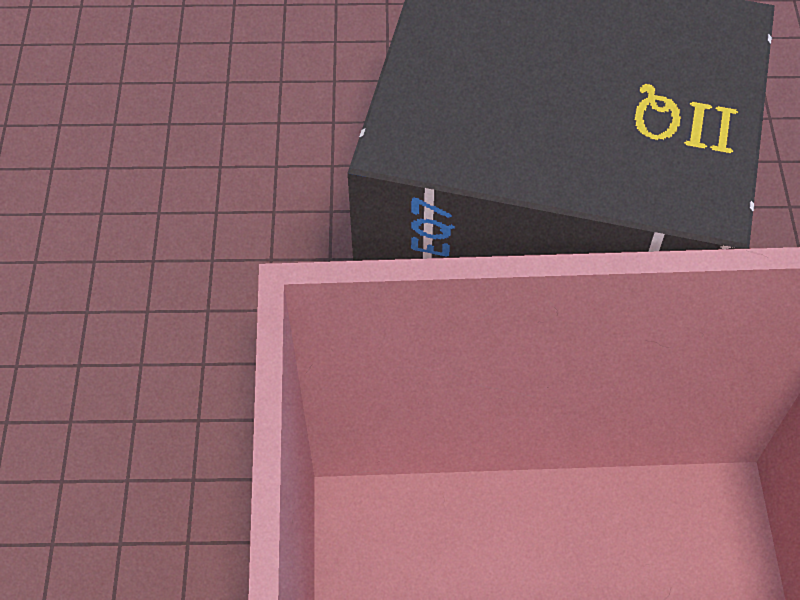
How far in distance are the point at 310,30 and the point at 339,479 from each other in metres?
0.150

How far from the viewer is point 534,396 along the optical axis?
252 millimetres

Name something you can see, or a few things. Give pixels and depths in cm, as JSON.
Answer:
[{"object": "box", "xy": [562, 129], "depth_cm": 23.9}]

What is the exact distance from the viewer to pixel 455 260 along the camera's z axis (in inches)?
8.40

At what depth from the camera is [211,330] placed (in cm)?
30.9

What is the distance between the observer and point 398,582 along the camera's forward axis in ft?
0.888

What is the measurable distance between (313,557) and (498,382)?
6.3 cm

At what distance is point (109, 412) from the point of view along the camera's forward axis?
29.7 cm

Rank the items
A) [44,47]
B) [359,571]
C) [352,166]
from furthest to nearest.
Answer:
[44,47], [359,571], [352,166]

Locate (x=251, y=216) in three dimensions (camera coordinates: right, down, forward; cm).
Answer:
(-4.1, -2.3, 32.8)

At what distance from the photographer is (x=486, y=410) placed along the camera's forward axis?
0.257 metres

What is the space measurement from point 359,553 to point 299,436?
0.049 m

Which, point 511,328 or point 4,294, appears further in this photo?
point 4,294

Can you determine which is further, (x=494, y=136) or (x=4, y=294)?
(x=4, y=294)

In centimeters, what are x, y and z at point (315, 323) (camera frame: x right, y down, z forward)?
(-1.6, 0.4, 22.3)

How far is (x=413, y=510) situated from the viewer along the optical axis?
0.918ft

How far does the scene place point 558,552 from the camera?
274 mm
